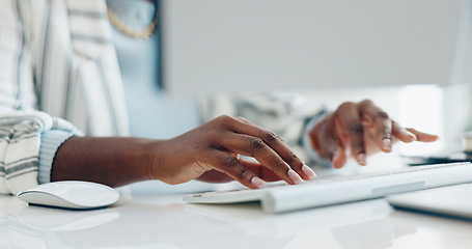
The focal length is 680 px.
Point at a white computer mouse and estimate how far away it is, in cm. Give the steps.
Location: (71, 195)
Edge pixels: (17, 195), (118, 195)
Apparent span = 118 - 17 = 101 px
Actual span: about 10.3 cm
Depth = focal length * actual span / apparent span = 680 * 10.3 / 101 = 69.3 cm
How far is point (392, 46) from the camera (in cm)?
58.4
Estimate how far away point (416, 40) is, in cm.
58.8
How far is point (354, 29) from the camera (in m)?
0.575
